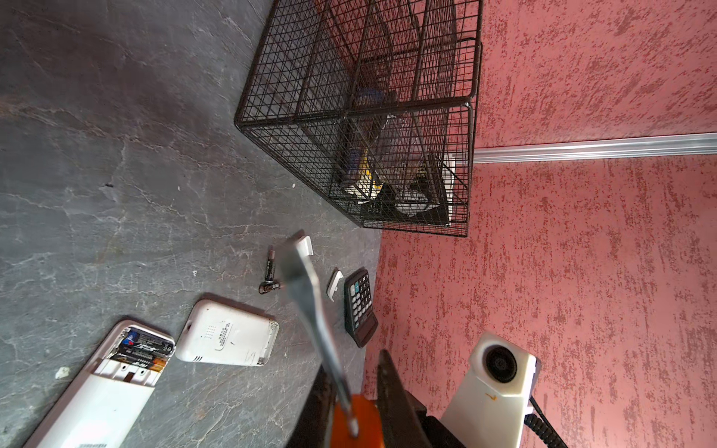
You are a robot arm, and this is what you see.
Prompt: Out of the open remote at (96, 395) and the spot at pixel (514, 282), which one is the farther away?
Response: the spot at pixel (514, 282)

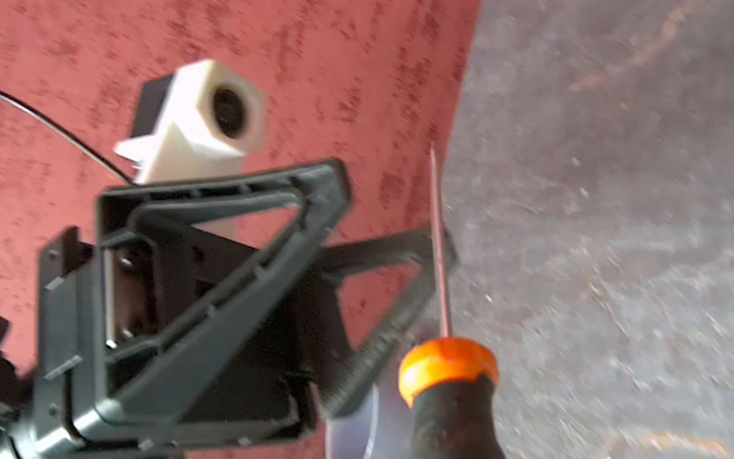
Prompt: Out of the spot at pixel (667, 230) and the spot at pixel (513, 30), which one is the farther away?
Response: the spot at pixel (513, 30)

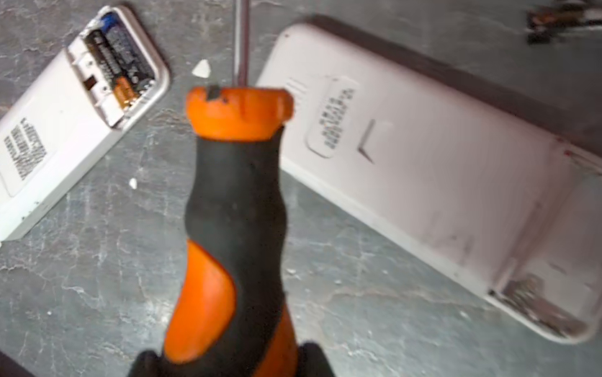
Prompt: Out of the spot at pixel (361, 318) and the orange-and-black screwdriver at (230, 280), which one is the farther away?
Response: the spot at pixel (361, 318)

